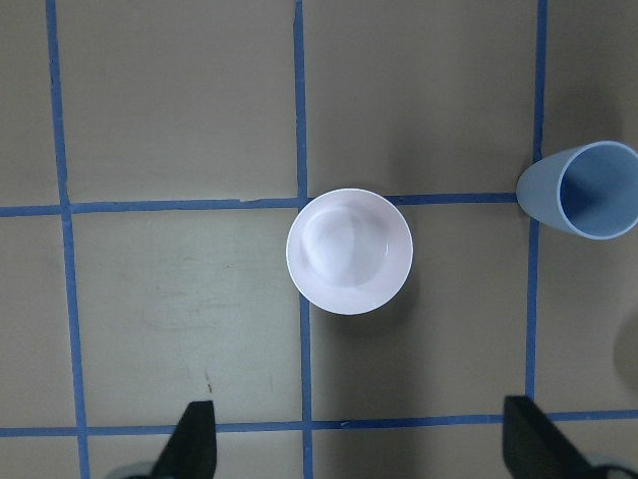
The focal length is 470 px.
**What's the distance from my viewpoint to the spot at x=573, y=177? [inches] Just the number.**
18.2

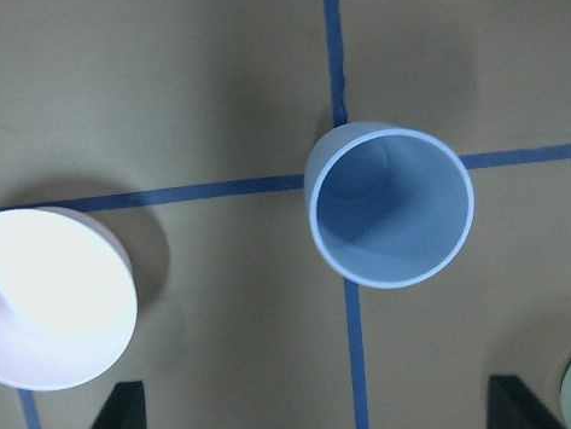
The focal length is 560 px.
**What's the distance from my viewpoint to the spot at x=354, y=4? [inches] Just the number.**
13.9

